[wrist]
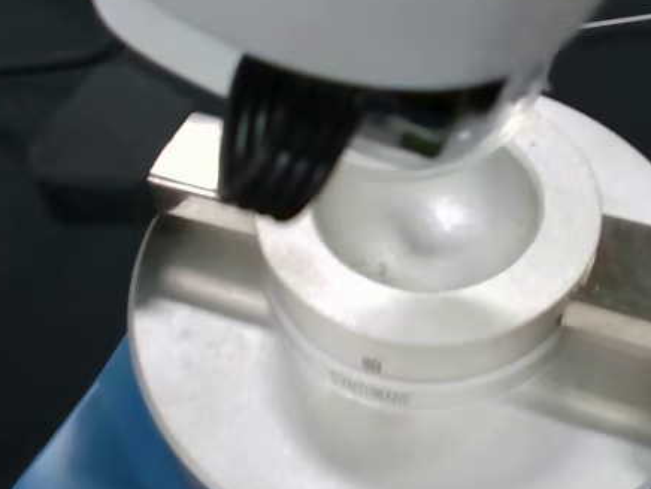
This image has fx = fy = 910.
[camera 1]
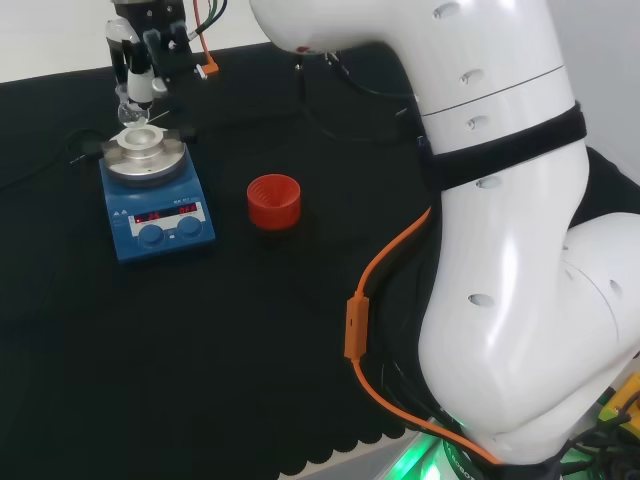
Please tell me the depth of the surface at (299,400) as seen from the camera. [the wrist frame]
204 millimetres

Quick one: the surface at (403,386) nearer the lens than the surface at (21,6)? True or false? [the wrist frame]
true

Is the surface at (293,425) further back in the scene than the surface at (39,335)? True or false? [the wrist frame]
false

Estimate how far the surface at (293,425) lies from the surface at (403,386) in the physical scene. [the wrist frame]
26 millimetres

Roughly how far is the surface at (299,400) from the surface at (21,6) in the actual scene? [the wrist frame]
321 millimetres

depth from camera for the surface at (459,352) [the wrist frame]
185 millimetres

